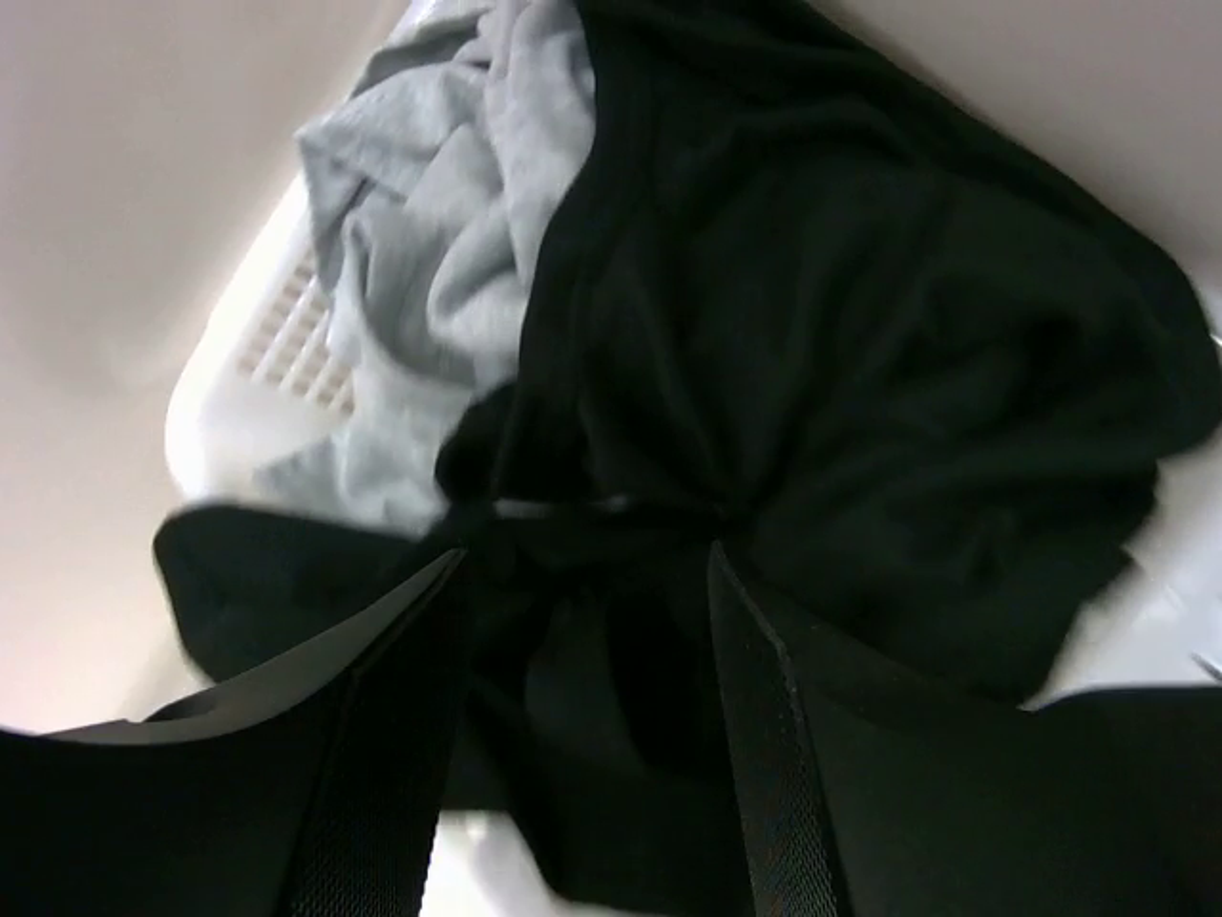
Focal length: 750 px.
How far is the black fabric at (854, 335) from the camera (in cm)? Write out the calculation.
Real size ≈ 15.0 cm
Edges: (553, 224), (1173, 453)
Size in the image = √((1173 − 553)² + (453 − 224)²) = 661 px
Distance = focal length × real size ÷ size in the image = 750 × 15.0 ÷ 661 = 17.0 cm
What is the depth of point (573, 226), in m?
0.178
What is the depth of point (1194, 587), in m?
0.168
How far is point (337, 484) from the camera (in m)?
0.330
